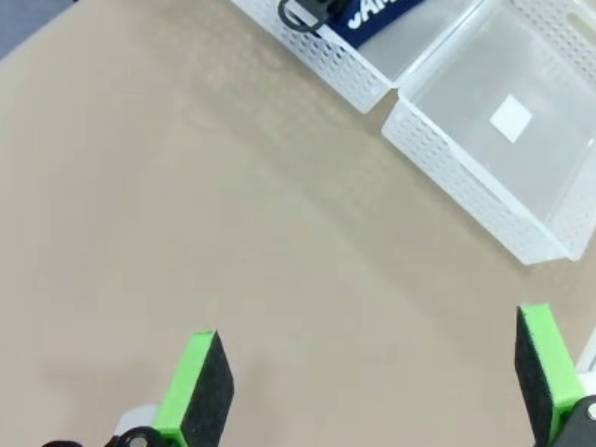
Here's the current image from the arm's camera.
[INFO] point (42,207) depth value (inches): 16
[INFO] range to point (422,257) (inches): 19
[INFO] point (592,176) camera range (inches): 20
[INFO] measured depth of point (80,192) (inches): 17
